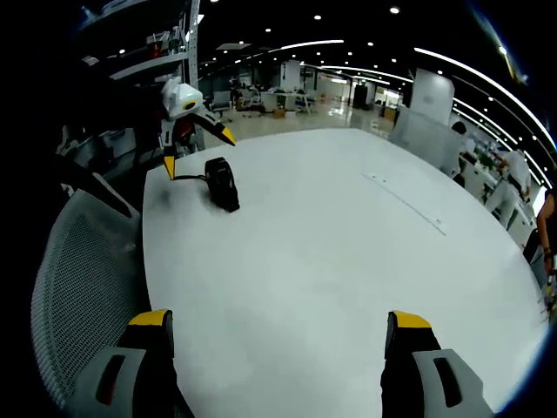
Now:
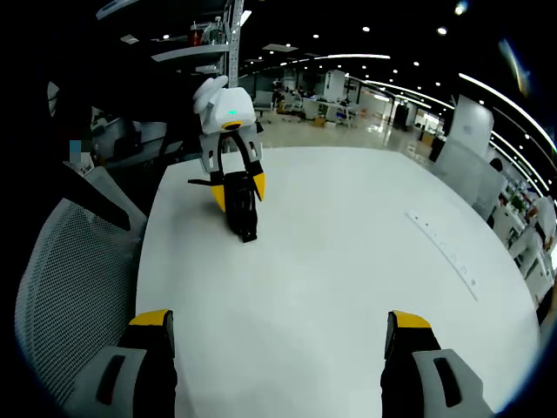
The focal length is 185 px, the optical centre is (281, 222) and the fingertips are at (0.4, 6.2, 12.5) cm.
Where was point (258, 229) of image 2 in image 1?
[239, 202]
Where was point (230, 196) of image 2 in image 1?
[212, 176]
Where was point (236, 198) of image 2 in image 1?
[217, 177]
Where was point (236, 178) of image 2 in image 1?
[214, 162]
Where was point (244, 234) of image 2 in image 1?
[228, 206]
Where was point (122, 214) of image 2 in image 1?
[122, 205]
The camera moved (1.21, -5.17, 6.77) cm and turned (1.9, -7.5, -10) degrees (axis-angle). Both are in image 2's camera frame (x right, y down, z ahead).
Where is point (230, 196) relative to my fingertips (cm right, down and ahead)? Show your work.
In image 1: (212, 176)
Lens distortion: too large to triangulate
Depth by eye ≈ 27.4 cm
Right of the camera ≈ -7.8 cm
Down from the camera ≈ -4.0 cm
Offset = (right, down, depth) − fingertips = (-7.8, -4.0, 27.4) − (0.4, 6.2, 12.5) = (-8.2, -10.2, 14.9) cm
Between the fingers? no
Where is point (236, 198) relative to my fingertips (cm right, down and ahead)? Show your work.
In image 1: (217, 177)
Lens distortion: too large to triangulate
Depth by eye ≈ 27.3 cm
Right of the camera ≈ -6.8 cm
Down from the camera ≈ -3.6 cm
Offset = (right, down, depth) − fingertips = (-6.8, -3.6, 27.3) − (0.4, 6.2, 12.5) = (-7.2, -9.8, 14.8) cm
Between the fingers? no
